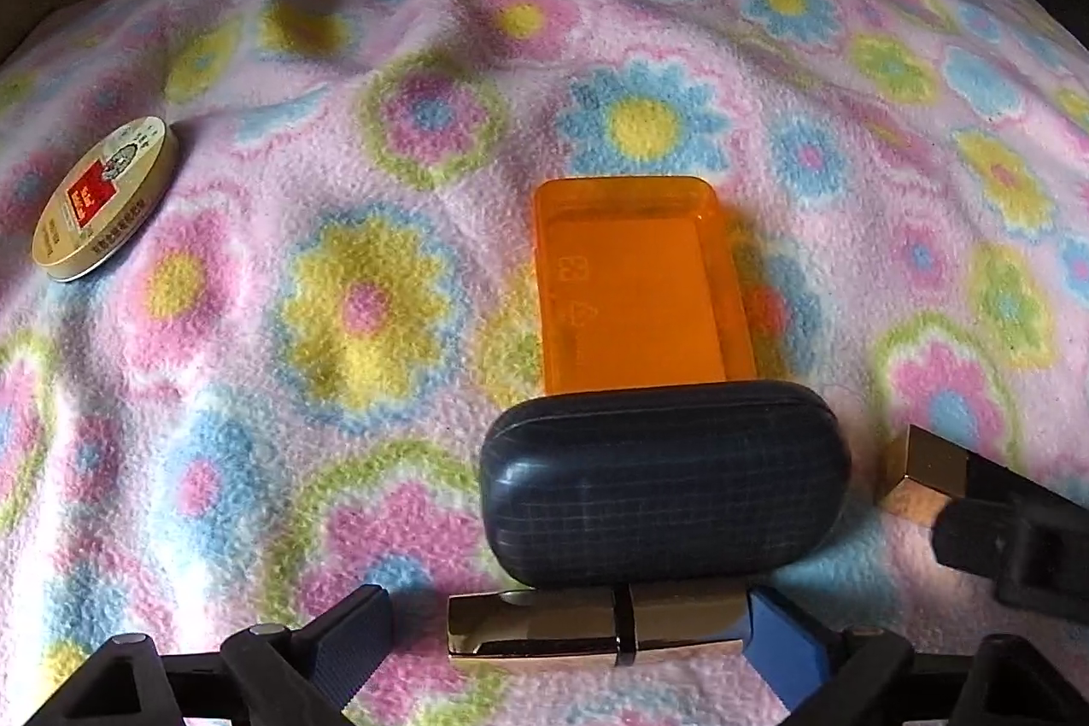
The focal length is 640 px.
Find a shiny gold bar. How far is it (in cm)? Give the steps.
Position in the image: (595, 628)
Opposite edges: (598, 588), (601, 660)
Apparent size = √((601 - 598)² + (660 - 588)²) = 72 px
Real size ≈ 1.7 cm
Distance = focal length × real size / apparent size = 640 × 1.7 / 72 = 15.1 cm
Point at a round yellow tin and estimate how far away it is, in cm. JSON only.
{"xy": [106, 197], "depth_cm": 17.5}
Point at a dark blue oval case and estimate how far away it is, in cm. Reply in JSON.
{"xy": [665, 483], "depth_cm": 13.1}
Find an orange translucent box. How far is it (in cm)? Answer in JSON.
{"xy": [635, 288], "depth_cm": 17.7}
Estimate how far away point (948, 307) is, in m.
0.20
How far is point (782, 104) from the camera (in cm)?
20.5
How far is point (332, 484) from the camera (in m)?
0.16
